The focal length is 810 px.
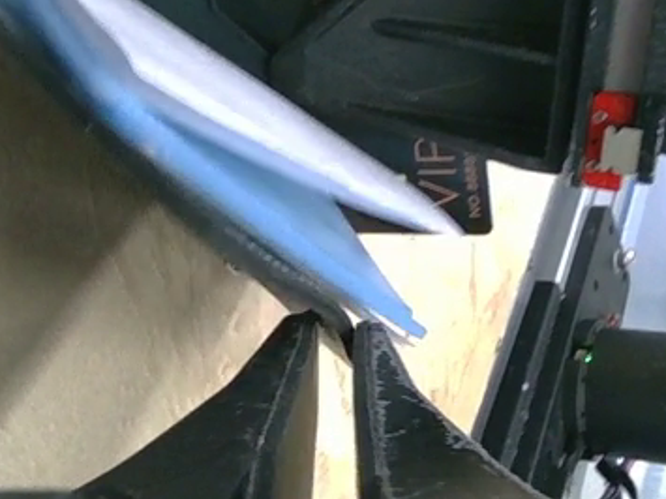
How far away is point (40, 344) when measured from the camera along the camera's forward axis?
0.159 meters

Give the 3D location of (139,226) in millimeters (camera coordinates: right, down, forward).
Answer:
(-42, -5, 178)

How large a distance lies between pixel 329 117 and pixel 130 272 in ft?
0.202

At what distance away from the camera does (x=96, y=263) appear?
0.553 feet

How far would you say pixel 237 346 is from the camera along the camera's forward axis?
0.207 metres

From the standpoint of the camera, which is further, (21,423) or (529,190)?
(529,190)

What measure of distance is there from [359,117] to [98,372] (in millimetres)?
82

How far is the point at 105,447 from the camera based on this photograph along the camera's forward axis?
0.173 metres

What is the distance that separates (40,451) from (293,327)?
61mm

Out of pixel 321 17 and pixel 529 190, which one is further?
pixel 529 190

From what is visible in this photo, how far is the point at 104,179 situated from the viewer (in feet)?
0.555

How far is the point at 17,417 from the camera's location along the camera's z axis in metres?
0.156

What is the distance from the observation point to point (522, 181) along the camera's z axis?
36.3cm

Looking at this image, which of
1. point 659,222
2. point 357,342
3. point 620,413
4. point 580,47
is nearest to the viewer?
point 357,342

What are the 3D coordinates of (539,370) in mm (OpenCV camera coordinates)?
(94, 54, 363)

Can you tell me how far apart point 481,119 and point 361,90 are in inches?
1.25

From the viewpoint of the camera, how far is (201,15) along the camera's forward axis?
0.188m
